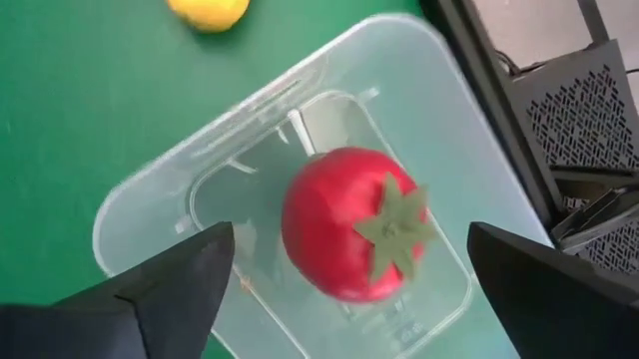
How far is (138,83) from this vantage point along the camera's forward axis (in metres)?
0.172

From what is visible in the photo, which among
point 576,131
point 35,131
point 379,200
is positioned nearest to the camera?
point 379,200

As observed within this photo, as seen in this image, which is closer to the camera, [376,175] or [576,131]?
[376,175]

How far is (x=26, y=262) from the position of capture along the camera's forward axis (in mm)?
171

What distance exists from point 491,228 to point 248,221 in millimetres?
131

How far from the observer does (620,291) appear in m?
0.063

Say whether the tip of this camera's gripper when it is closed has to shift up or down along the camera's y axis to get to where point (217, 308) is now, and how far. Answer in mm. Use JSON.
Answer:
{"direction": "down", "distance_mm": 20}

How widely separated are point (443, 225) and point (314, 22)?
0.491 feet

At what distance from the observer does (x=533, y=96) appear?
53.2 cm

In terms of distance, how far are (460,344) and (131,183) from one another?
0.229 metres

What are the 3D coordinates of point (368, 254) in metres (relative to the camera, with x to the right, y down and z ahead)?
(0.018, 0.027, 0.121)

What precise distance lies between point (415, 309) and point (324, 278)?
11.7 centimetres

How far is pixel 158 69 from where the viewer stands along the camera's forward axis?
174mm

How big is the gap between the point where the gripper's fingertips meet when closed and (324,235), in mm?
17

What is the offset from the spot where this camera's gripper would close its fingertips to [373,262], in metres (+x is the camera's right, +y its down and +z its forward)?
(0.010, 0.012, 0.010)

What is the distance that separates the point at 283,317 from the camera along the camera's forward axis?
0.655 feet

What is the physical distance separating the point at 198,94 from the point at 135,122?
0.037 meters

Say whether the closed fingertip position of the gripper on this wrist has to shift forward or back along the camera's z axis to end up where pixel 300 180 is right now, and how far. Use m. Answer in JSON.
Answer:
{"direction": "forward", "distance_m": 0.030}

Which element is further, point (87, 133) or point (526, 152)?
point (526, 152)

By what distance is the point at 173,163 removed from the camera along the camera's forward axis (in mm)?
114

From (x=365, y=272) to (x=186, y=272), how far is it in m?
0.067

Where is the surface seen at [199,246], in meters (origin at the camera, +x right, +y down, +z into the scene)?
(-0.032, 0.017, 0.086)

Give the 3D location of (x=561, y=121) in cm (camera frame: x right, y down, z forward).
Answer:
(41.4, -10.3, 54.8)

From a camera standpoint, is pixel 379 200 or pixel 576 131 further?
pixel 576 131

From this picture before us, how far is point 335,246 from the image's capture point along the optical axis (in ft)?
0.401

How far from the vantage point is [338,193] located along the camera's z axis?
12.4 centimetres

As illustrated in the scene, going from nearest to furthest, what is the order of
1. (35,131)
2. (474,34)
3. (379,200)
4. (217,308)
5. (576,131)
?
1. (217,308)
2. (379,200)
3. (35,131)
4. (474,34)
5. (576,131)
